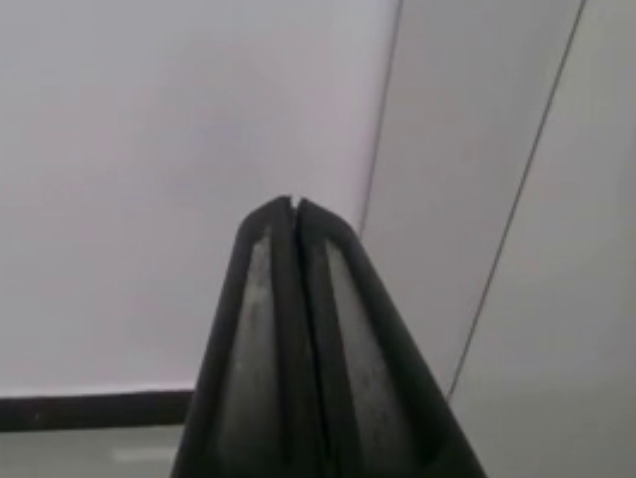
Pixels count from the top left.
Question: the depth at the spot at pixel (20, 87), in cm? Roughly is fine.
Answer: 67

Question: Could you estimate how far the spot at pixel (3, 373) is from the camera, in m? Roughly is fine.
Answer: 0.92

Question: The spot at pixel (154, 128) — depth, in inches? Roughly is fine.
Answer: 28

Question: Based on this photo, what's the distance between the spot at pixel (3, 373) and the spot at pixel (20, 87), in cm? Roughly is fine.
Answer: 41

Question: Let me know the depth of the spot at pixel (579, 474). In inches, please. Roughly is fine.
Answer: 29

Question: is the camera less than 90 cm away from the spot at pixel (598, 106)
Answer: Yes.

